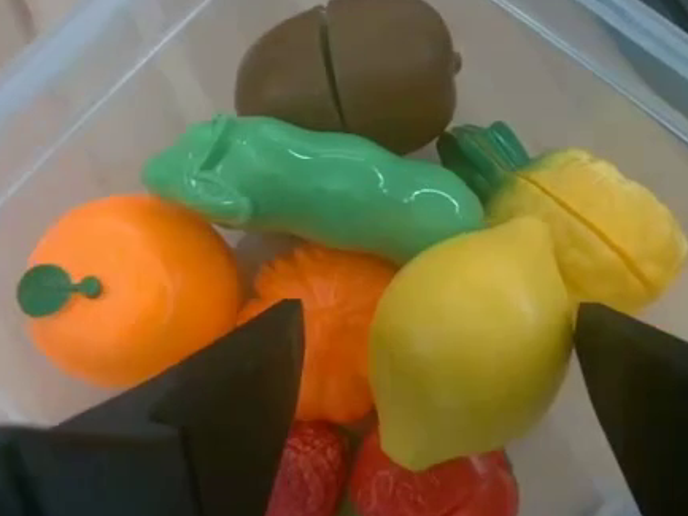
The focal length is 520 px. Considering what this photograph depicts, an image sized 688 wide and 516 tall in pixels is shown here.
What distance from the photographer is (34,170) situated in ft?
0.613

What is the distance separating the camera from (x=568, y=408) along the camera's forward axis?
0.164 metres

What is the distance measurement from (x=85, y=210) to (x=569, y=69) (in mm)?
170

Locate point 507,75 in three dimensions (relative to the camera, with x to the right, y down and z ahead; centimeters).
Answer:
(6.2, -6.9, 18.8)

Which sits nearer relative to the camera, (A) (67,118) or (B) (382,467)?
(B) (382,467)

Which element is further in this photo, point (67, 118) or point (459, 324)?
point (67, 118)

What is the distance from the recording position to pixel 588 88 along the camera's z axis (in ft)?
0.610

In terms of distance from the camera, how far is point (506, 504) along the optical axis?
0.122 metres

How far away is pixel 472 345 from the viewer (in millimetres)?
98

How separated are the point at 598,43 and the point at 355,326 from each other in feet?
0.491

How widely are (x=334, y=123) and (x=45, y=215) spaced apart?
0.362 feet

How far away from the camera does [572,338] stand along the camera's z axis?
106 millimetres

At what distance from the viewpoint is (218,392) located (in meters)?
0.070

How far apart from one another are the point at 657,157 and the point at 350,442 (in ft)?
0.485

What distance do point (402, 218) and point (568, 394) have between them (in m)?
0.090

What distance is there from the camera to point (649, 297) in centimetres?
13.1

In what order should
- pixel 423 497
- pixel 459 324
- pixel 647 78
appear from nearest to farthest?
1. pixel 459 324
2. pixel 423 497
3. pixel 647 78

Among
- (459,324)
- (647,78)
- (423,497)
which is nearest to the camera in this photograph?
(459,324)

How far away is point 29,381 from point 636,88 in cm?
23.5

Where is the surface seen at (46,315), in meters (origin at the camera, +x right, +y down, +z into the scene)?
(-0.068, 0.013, 0.124)

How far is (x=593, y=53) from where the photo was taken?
18.9 cm

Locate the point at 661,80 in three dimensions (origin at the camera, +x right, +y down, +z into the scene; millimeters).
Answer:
(121, -68, 185)

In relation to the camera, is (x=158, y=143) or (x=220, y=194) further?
(x=158, y=143)
